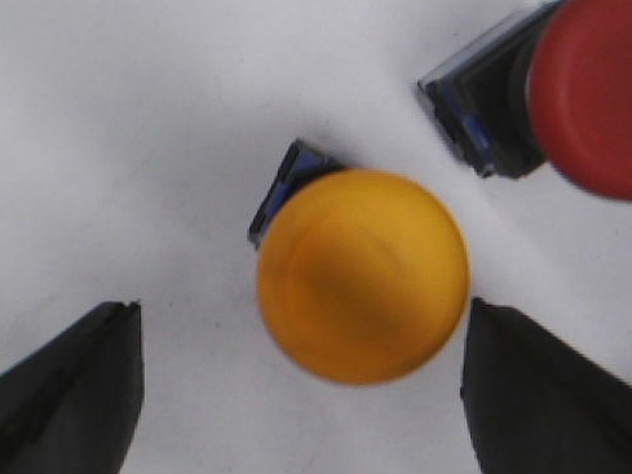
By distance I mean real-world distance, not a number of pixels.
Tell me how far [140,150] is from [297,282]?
0.085 meters

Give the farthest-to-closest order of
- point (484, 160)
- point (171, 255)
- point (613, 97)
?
point (171, 255) > point (484, 160) > point (613, 97)

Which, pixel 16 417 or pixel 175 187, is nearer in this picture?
pixel 16 417

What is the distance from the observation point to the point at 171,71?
0.562 ft

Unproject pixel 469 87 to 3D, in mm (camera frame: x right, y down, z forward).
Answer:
(35, -34, 144)

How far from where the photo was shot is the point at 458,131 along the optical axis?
0.165 metres

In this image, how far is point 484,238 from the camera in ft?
0.618

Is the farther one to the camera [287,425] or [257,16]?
[287,425]

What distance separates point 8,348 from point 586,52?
166 millimetres

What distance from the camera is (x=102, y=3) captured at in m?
0.166

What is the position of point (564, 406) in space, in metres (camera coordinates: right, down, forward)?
(0.034, 0.023, 0.088)

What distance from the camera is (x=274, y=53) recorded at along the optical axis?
0.566 ft

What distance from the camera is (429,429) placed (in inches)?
7.83

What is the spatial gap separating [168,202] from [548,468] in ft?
0.399

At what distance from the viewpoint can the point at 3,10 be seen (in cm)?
16.5

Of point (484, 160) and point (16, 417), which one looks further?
point (484, 160)

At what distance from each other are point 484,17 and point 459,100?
0.040 metres

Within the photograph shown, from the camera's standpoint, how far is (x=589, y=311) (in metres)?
0.195

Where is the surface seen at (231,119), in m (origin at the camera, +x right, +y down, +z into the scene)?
(-0.023, -0.033, 0.175)

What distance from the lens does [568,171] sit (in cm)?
11.0

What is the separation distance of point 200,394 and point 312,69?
0.329 feet

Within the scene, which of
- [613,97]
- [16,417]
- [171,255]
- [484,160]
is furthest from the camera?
[171,255]

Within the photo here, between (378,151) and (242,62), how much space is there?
0.046 meters
